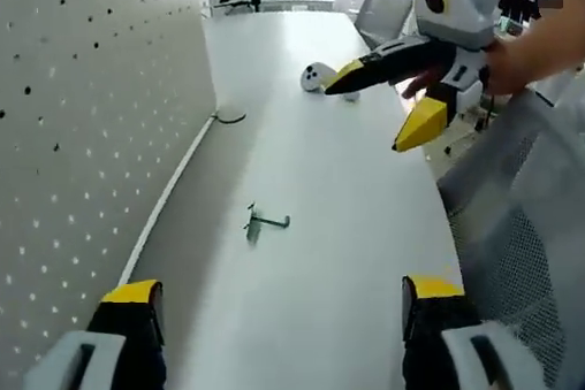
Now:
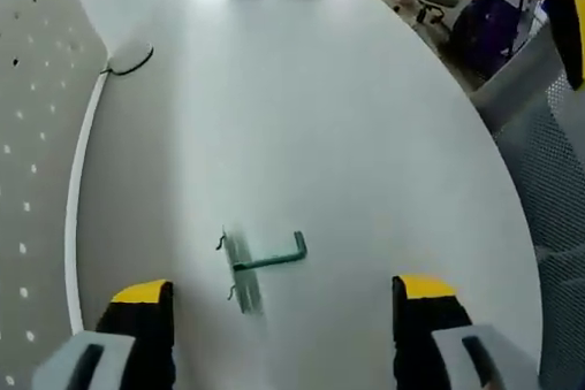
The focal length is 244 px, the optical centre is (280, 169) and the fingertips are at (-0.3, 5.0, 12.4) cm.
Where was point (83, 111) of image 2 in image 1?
[190, 140]
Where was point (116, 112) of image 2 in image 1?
[213, 146]
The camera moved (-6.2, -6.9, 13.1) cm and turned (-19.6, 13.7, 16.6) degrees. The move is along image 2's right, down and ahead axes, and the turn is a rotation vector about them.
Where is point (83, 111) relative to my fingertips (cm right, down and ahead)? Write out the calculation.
In image 1: (190, 140)
Lens distortion: too large to triangulate
Depth ~ 15.9 cm
Right of the camera ~ -17.5 cm
Down from the camera ~ -5.2 cm
From the fingertips = (right, down, depth) - fingertips = (-17.5, -5.2, 15.9) - (-0.3, 5.0, 12.4) = (-17.2, -10.2, 3.5) cm
Between the fingers? no
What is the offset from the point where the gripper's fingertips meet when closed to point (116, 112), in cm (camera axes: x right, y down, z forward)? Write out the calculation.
In image 1: (213, 146)
Lens distortion: too large to triangulate
Depth ~ 17.4 cm
Right of the camera ~ -14.3 cm
Down from the camera ~ -5.0 cm
From the fingertips = (right, down, depth) - fingertips = (-14.3, -5.0, 17.4) - (-0.3, 5.0, 12.4) = (-14.0, -10.0, 5.0) cm
Between the fingers? no
